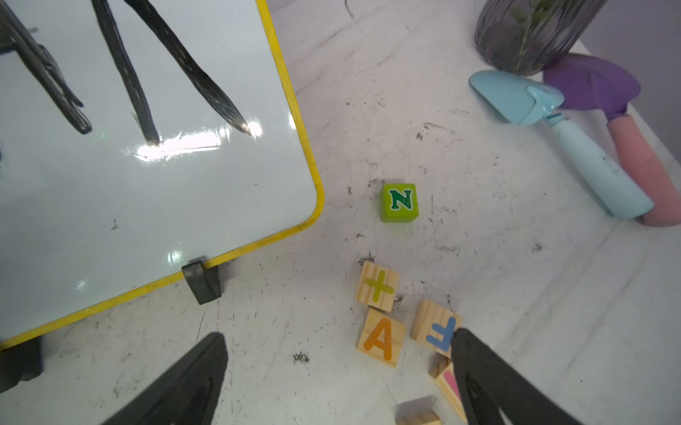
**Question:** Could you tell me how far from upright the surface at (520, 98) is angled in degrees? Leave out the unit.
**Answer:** 62

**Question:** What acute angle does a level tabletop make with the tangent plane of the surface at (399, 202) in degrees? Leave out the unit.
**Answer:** 0

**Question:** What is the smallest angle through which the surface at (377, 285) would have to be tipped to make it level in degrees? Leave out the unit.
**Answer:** 1

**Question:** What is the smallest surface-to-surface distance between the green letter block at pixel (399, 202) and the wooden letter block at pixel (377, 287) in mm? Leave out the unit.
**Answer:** 38

